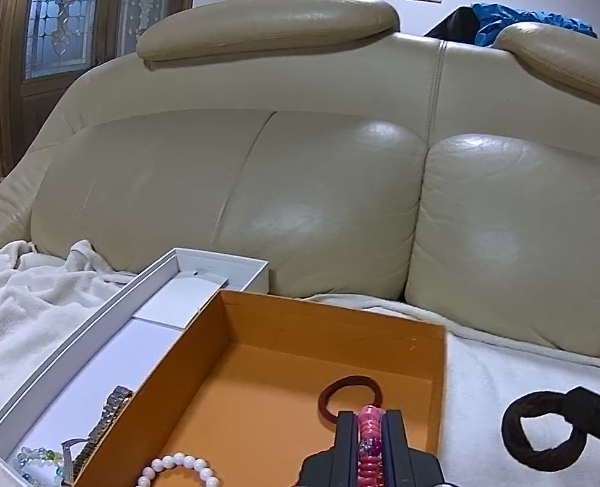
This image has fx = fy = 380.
<question>Estimate depth: the point at 513,196. In metres, please. A rough figure will do. Tell me briefly.</question>
<answer>The point at 513,196 has a depth from the camera of 0.41 m.</answer>
<question>Estimate depth: the point at 558,390. In metres, please. A rough figure will do. Tell me briefly.</question>
<answer>The point at 558,390 has a depth from the camera of 0.29 m.</answer>
<question>Estimate depth: the point at 236,341. In metres, please. A rough figure will do. Tell me briefly.</question>
<answer>The point at 236,341 has a depth from the camera of 0.36 m.</answer>
<question>Estimate depth: the point at 588,456. In metres, please. A rough figure will do. Tell me briefly.</question>
<answer>The point at 588,456 has a depth from the camera of 0.21 m.</answer>
<question>Estimate depth: the point at 302,6. In metres, please. A rough figure will do. Tell me briefly.</question>
<answer>The point at 302,6 has a depth from the camera of 0.59 m.</answer>
<question>Estimate depth: the point at 463,251. In metres, please. A rough figure will do. Tell me briefly.</question>
<answer>The point at 463,251 has a depth from the camera of 0.42 m.</answer>
<question>Report the point-to-point distance between the point at 302,6 and the point at 588,456. In metres, please. A rough figure will do. Tell me briefly.</question>
<answer>From the point at 302,6 to the point at 588,456 it is 0.75 m.</answer>
